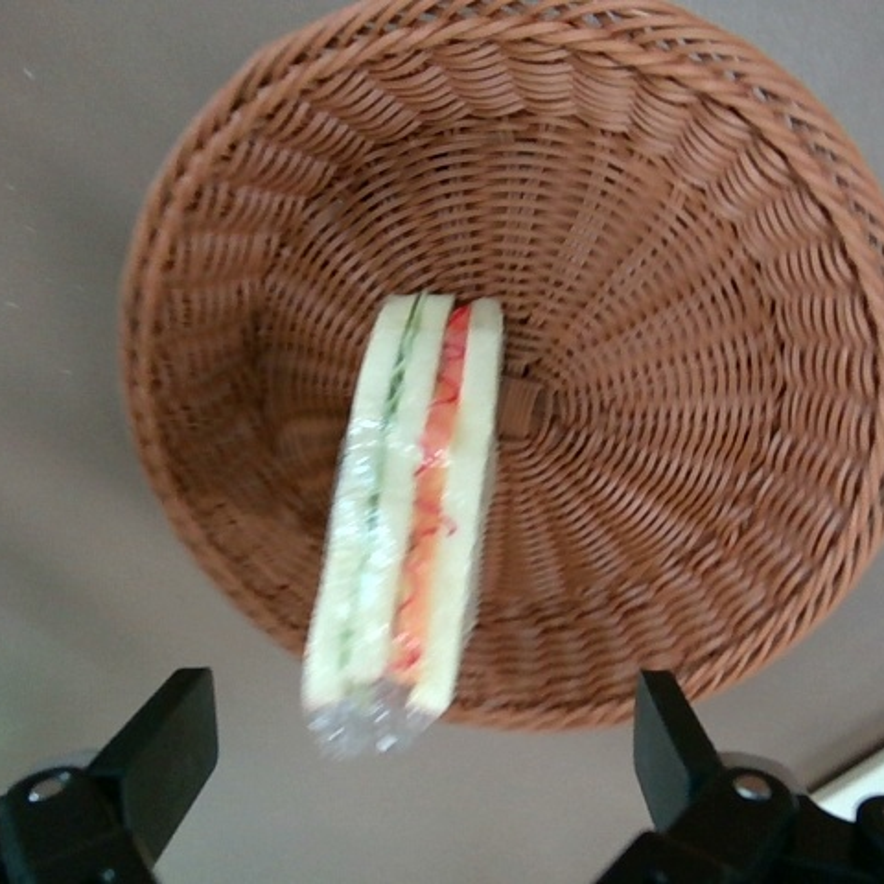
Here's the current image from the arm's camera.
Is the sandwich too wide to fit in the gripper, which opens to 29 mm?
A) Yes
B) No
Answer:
A) Yes
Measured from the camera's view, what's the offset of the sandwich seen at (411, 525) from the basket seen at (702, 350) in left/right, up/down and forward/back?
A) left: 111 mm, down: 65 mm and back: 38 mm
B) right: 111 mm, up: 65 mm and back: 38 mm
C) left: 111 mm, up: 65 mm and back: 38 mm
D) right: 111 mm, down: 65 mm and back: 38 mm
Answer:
A) left: 111 mm, down: 65 mm and back: 38 mm
